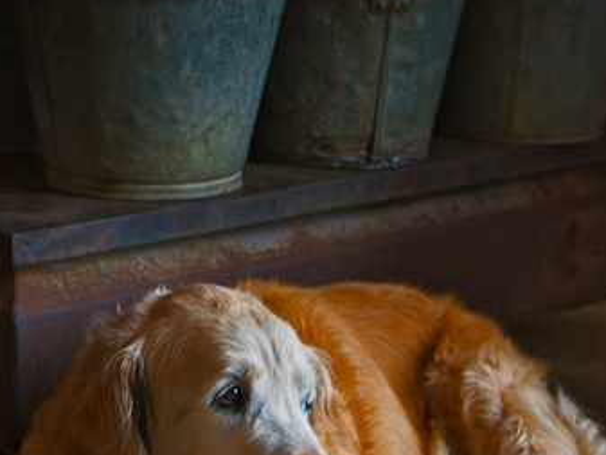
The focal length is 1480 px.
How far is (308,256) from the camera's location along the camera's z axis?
476 centimetres

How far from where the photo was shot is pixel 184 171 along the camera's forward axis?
173 inches

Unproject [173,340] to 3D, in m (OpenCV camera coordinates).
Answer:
(-0.26, 0.23, 2.96)

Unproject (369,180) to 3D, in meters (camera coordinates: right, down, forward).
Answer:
(0.22, -0.15, 4.85)

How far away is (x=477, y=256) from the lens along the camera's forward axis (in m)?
5.33

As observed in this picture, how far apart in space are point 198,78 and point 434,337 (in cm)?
101

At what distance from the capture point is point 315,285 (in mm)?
4790

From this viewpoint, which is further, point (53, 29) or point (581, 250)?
point (581, 250)

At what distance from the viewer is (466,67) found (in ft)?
17.7

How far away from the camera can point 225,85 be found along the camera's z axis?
438 centimetres

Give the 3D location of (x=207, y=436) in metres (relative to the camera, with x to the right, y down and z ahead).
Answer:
(-0.19, 0.41, 2.89)

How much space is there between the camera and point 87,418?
2996 mm

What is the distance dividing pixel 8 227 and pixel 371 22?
1396mm

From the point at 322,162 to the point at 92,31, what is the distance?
3.42ft

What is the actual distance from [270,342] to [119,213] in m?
1.36

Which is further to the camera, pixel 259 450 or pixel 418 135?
pixel 418 135

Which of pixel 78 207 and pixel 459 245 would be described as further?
pixel 459 245

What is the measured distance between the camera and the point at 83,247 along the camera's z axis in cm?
411

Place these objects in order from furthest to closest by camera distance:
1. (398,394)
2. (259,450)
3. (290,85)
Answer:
(290,85), (398,394), (259,450)

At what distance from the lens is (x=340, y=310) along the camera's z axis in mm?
3901

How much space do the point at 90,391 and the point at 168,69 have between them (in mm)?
1482

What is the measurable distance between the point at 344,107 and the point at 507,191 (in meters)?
0.91

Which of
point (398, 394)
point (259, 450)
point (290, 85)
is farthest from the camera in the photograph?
point (290, 85)
